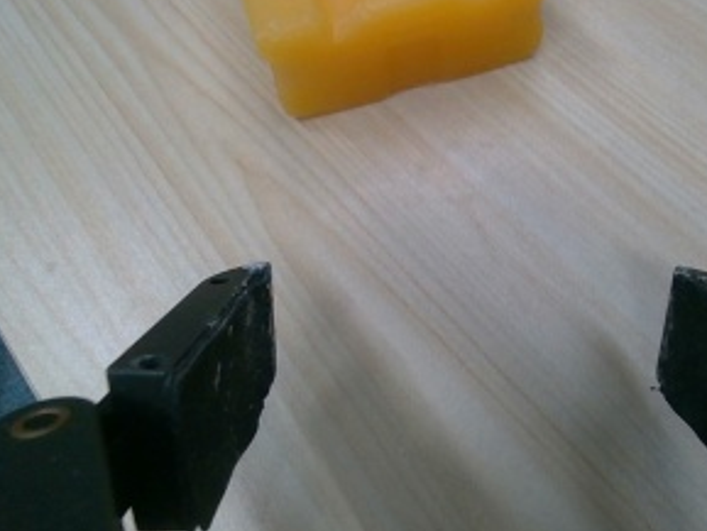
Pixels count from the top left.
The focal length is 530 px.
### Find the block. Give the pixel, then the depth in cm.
(392, 23), 11.7 centimeters

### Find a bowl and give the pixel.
not in this picture

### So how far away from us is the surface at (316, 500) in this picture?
11.0 centimeters

